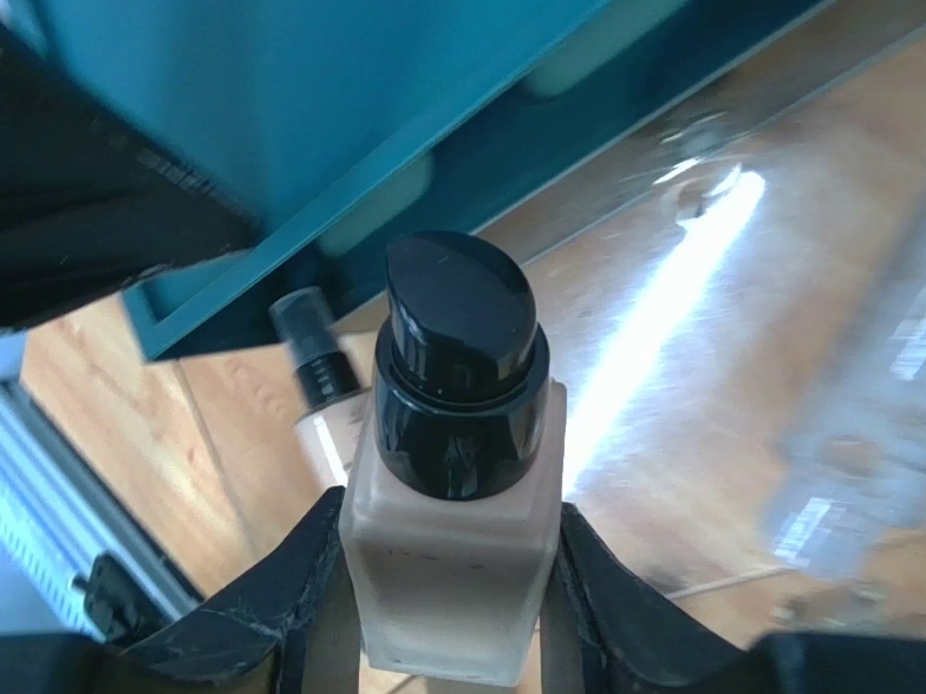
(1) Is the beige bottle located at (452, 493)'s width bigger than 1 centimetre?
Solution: Yes
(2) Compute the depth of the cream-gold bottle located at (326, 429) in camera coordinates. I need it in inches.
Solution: Close to 10.9 inches.
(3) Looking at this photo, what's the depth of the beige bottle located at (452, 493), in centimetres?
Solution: It's roughly 10.6 centimetres from the lens.
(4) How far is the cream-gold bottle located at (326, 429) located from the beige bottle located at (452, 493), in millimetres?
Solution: approx 177 millimetres
